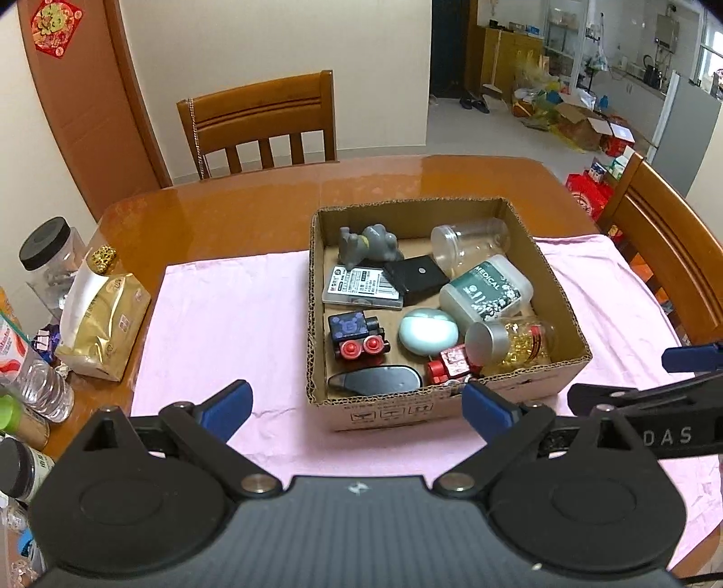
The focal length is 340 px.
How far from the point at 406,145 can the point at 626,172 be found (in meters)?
1.836

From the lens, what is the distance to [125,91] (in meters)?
1.336

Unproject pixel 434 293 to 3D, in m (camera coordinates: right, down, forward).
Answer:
(0.089, -0.012, 0.381)

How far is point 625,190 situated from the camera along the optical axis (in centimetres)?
47.5

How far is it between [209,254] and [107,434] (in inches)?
16.89

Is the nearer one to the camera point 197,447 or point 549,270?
point 197,447

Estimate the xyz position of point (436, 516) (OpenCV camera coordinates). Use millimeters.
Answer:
(14, 38, 50)

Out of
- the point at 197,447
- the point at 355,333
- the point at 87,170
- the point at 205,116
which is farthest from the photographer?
the point at 87,170

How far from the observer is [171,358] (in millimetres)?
354

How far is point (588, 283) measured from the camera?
39.6 cm

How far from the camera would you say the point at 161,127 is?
170.2cm

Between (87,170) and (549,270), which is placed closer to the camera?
(549,270)

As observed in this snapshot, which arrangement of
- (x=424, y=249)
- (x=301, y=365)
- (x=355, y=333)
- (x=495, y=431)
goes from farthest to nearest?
(x=424, y=249)
(x=301, y=365)
(x=355, y=333)
(x=495, y=431)

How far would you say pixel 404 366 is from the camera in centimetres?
31.3

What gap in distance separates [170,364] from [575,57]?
13.994 ft

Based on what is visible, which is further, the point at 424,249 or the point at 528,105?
the point at 528,105

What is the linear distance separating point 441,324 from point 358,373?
0.094m

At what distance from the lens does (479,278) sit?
0.330m

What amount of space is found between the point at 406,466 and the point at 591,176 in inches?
73.82

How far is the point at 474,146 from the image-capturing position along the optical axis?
2.233 m

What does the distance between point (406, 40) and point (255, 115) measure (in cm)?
141.8

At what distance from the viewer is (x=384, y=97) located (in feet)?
5.894

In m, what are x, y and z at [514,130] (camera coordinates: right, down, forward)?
(1.421, -1.569, 2.517)
